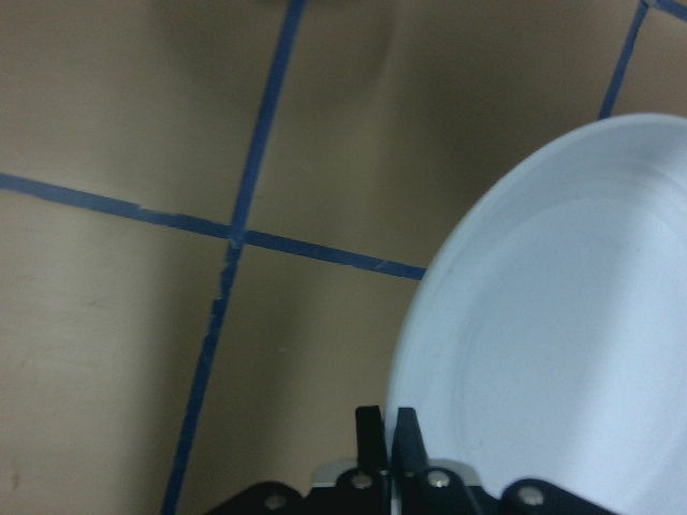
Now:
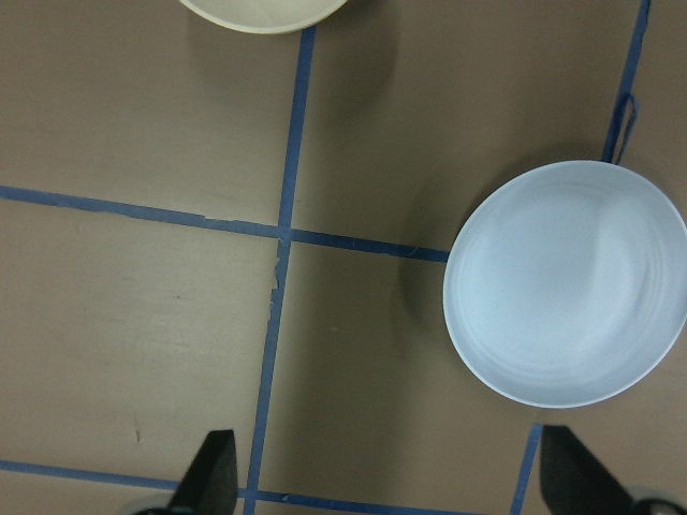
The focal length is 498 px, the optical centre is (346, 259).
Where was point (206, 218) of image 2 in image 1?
[142, 208]
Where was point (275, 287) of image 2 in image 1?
[218, 297]
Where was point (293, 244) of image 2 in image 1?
[246, 247]
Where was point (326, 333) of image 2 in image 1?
[275, 356]
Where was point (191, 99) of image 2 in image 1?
[137, 56]
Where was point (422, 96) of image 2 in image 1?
[410, 96]
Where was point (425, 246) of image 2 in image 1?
[396, 260]
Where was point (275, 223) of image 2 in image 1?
[227, 222]
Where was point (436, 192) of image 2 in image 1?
[413, 204]
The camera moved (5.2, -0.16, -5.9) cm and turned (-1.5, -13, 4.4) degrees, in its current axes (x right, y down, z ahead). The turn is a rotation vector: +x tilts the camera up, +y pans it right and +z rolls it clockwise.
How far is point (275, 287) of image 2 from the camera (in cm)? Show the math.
Same point in image 1: (218, 297)
Lens distortion: small
With the camera's turn undone = (218, 297) rotated by (1.5, 13, -4.4) degrees = (336, 288)
Parallax in x = 336 − 275 = 61 px
Pixels from centre = 336 − 346 = -10 px
Depth = (focal length × move right − pixels from centre × move ahead) / parallax = (498 × 5.2 − (-10) × (-5.9)) / 61 = (2589.6 − 59) / 61 = 2530.6 / 61 = 41.5 cm
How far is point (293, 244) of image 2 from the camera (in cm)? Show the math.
Same point in image 1: (246, 247)
Lens distortion: small
With the camera's turn undone = (246, 247) rotated by (1.5, 13, -4.4) degrees = (359, 238)
Parallax in x = 359 − 293 = 66 px
Pixels from centre = 359 − 346 = 13 px
Depth = (focal length × move right − pixels from centre × move ahead) / parallax = (498 × 5.2 − 13 × (-5.9)) / 66 = (2589.6 − (-76.7)) / 66 = 2666.3 / 66 = 40.4 cm
